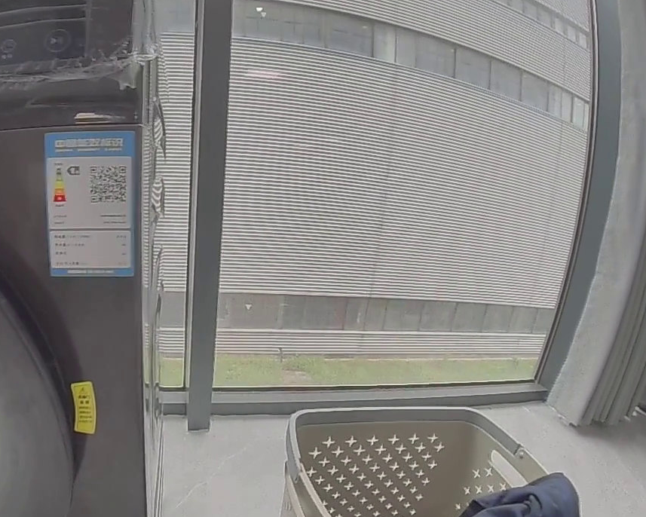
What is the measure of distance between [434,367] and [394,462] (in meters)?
0.857

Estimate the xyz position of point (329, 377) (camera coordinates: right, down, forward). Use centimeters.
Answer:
(3.3, 39.3, 129.8)

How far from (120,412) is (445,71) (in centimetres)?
131.8

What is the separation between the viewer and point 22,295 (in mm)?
244

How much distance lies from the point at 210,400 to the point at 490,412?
106.0 cm

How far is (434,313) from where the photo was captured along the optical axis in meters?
1.400

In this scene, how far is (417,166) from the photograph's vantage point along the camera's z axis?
1.262 metres

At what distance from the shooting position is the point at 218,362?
3.740 feet

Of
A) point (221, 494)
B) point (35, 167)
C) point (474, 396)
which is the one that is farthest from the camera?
point (474, 396)

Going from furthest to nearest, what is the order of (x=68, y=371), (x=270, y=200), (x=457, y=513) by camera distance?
(x=270, y=200)
(x=457, y=513)
(x=68, y=371)

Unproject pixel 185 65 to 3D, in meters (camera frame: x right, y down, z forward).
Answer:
(-0.302, -0.487, 0.903)

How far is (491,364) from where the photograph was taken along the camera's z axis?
1573 mm

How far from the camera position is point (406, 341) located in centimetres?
138.2

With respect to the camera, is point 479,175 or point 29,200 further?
point 479,175

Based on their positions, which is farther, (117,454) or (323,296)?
(323,296)

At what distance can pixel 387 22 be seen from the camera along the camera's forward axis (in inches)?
44.85

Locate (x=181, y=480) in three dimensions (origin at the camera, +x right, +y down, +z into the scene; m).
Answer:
(-0.312, 0.524, 0.786)

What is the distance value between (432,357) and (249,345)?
2.264ft

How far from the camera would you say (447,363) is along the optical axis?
147.9 centimetres

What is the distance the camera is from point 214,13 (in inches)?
32.66

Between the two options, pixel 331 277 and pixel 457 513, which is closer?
pixel 457 513

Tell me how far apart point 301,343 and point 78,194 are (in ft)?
3.410

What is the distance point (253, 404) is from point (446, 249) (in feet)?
2.653
